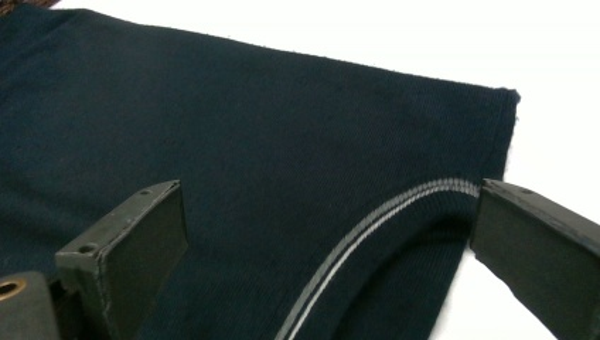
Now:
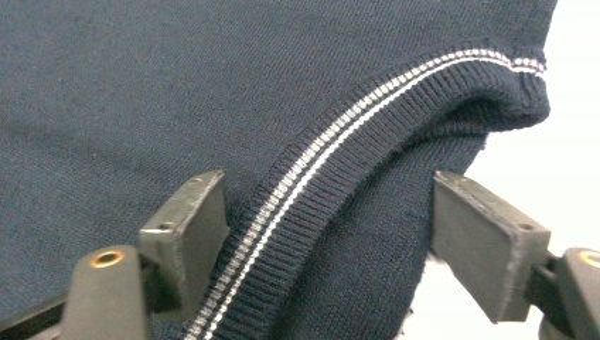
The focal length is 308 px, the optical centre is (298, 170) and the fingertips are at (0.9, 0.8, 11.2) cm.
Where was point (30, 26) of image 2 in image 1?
[141, 147]
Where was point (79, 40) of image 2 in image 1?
[175, 157]
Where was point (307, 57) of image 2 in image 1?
[334, 176]
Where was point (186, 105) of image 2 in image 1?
[248, 210]
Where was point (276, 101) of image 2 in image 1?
[313, 210]
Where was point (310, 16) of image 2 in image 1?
[336, 145]
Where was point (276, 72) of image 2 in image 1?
[313, 188]
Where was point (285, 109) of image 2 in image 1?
[318, 217]
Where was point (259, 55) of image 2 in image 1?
[300, 175]
